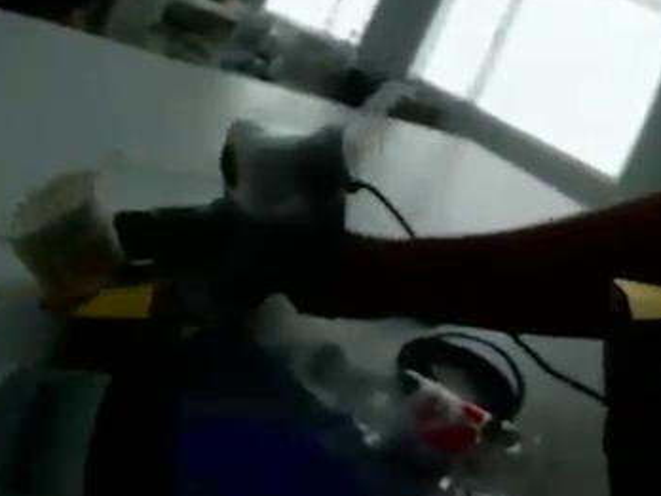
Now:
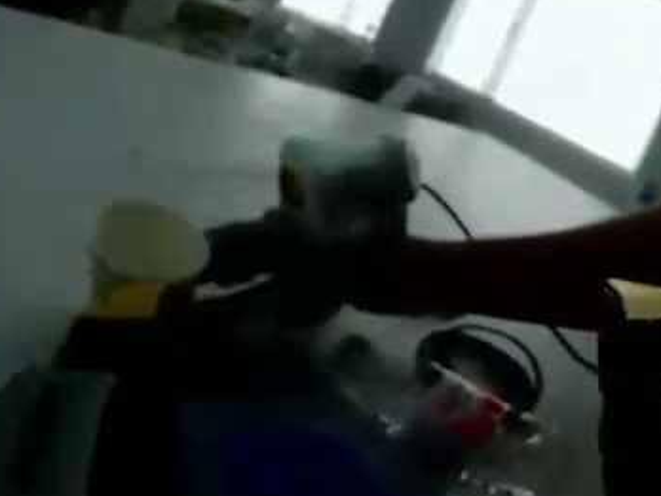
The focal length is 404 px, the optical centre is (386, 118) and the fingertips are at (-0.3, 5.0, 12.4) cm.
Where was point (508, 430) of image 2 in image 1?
[488, 439]
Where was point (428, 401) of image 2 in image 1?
[406, 410]
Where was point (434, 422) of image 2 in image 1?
[412, 431]
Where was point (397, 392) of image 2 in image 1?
[375, 400]
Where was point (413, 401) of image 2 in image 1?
[392, 410]
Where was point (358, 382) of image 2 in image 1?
[332, 390]
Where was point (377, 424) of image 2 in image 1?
[354, 432]
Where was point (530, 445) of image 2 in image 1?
[511, 454]
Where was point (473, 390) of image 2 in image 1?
[453, 399]
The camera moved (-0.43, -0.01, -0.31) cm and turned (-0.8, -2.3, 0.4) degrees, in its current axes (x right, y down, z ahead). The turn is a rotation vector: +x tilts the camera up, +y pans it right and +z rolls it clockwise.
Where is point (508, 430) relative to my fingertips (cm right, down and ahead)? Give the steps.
In image 1: (488, 439)
Lens distortion: too large to triangulate
Depth ≈ 18.3 cm
Right of the camera ≈ 7.4 cm
Down from the camera ≈ 19.0 cm
From the fingertips = (right, down, depth) - fingertips = (7.4, 19.0, 18.3) - (-0.3, 5.0, 12.4) = (7.7, 14.0, 5.9) cm
Between the fingers? no
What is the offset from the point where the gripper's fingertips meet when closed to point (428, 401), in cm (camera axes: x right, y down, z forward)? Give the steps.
In image 1: (406, 410)
Lens distortion: too large to triangulate
Depth ≈ 21.6 cm
Right of the camera ≈ 2.7 cm
Down from the camera ≈ 18.6 cm
From the fingertips = (right, down, depth) - fingertips = (2.7, 18.6, 21.6) - (-0.3, 5.0, 12.4) = (3.0, 13.6, 9.2) cm
Between the fingers? no
